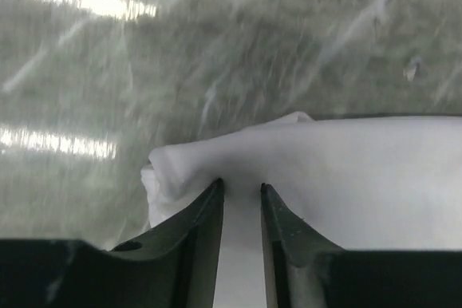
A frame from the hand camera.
Prompt: how far left or right do the fingers have to go to be in line with the white cloth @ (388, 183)
Response: Right by 7.9 cm

Prompt: Along the line the hand is pointing, how far ahead of the fingertips does the white cloth lie?
Response: 1.5 cm

